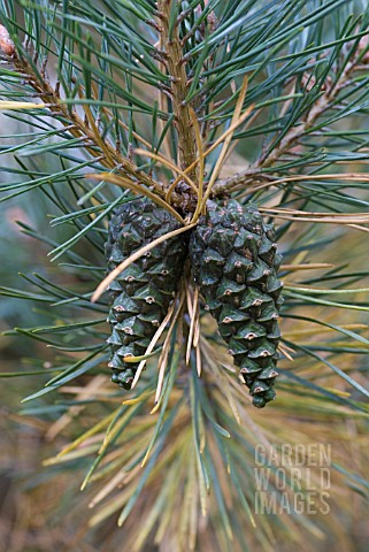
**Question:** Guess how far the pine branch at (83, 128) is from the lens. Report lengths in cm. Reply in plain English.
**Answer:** Roughly 21.5 cm from the viewpoint.

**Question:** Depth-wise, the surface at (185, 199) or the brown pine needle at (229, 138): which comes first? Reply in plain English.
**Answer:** The brown pine needle at (229, 138) is closest.

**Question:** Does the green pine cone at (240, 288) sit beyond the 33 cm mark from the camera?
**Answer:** no

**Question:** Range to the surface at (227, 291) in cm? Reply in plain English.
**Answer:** Looks like 22.0 cm.

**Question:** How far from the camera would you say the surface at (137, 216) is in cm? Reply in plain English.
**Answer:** Its depth is about 22.4 cm.

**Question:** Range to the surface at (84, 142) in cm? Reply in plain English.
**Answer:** I'd say 22.0 cm.

